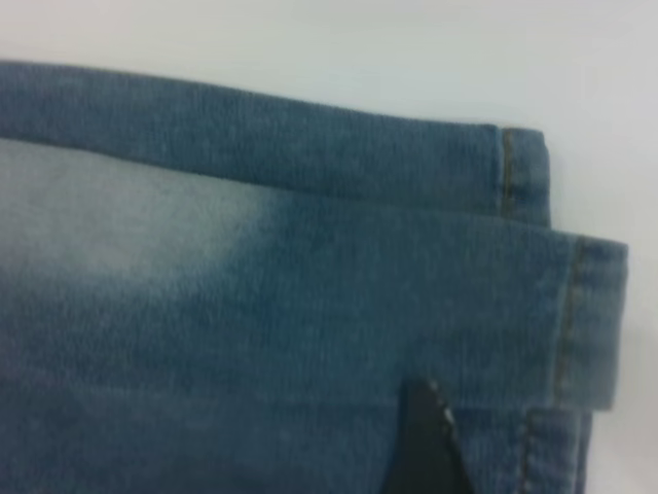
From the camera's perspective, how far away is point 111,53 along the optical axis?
11.32 inches

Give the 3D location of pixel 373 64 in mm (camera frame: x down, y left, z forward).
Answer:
(-84, -22, 278)

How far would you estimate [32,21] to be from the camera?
0.29 metres

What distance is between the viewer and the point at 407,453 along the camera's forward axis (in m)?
0.10

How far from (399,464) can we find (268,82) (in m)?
0.22

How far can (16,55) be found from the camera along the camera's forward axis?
29.1 cm

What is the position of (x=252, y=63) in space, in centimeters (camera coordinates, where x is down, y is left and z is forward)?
(-8.5, 3.2, 28.2)

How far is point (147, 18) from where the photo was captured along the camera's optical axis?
0.954ft

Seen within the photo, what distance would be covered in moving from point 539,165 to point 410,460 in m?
0.19

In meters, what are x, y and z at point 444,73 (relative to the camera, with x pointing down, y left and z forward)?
(-0.078, -0.053, 0.275)

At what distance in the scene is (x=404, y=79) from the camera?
0.28m

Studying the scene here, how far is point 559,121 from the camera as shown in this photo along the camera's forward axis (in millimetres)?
267

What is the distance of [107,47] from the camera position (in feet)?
0.94

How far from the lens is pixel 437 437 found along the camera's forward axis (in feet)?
0.33
